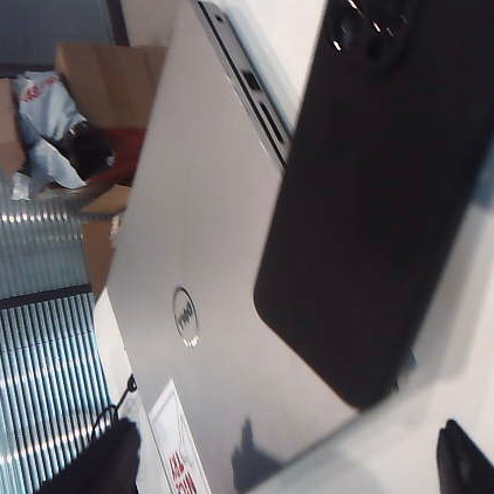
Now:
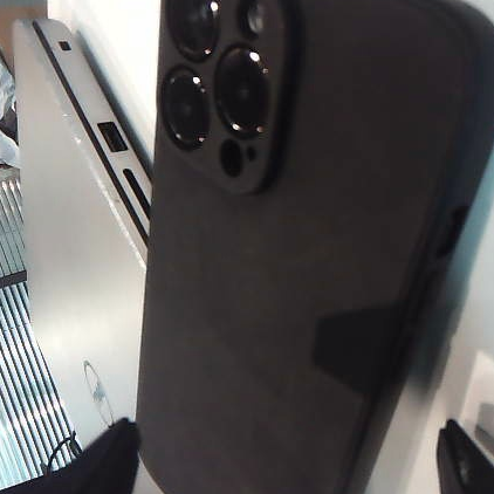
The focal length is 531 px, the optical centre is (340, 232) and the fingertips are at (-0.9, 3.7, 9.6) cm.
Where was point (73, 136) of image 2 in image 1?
[226, 77]
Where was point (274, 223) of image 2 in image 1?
[400, 85]
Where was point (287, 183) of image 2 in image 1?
[412, 57]
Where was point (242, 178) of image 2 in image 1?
[382, 59]
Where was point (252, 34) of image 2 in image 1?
out of view
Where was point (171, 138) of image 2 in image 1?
[330, 46]
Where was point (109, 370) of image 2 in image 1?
[207, 281]
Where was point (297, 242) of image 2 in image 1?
[415, 94]
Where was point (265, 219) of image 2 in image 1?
[392, 86]
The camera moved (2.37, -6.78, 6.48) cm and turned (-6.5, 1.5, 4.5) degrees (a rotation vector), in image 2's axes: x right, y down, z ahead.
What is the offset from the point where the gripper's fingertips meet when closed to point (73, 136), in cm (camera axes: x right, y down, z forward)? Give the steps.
Match in image 1: (226, 77)
Lens distortion: small
Without the rotation = (226, 77) rotated by (6.5, -1.5, -4.5) degrees = (192, 19)
Disparity in x = 192 - 73 = 119 px
Pixels from centre = 192 - 340 = -148 px
Depth = (focal length * move right - pixels from centre * move ahead) / disparity = (531 * 2.37 - (-148) * 6.48) / 119 = (1258.47 - (-959.04)) / 119 = 2217.51 / 119 = 18.6 cm
Right of the camera = (x - centre x) * depth / focal length = (73 - 340) * 18.6 / 531 = -9.4 cm
Down from the camera = (y - centre y) * depth / focal length = (136 - 232) * 18.6 / 531 = -3.4 cm
Offset = (right, down, depth) - fingertips = (-9.4, -3.4, 18.6) - (-0.9, 3.7, 9.6) = (-8.5, -7.1, 9.0) cm
Between the fingers? no
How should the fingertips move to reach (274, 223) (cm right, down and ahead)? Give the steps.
Match in image 1: (400, 85)
Lens distortion: small
Without the rotation = (400, 85) rotated by (6.5, -1.5, -4.5) degrees = (373, 14)
Disparity in y = 14 - 223 = -209 px
Pixels from centre = 14 - 232 = -218 px
Depth = (focal length * move down - pixels from centre * move ahead) / disparity = (531 * (-6.78) - (-218) * 6.48) / (-209) = (-3600.18 - (-1412.64)) / (-209) = -2187.54 / (-209) = 10.5 cm
Right of the camera = (x - centre x) * depth / focal length = (274 - 340) * 10.5 / 531 = -1.3 cm
Down from the camera = (y - centre y) * depth / focal length = (223 - 232) * 10.5 / 531 = -0.2 cm
Offset = (right, down, depth) - fingertips = (-1.3, -0.2, 10.5) - (-0.9, 3.7, 9.6) = (-0.4, -3.9, 0.9) cm
Between the fingers? no
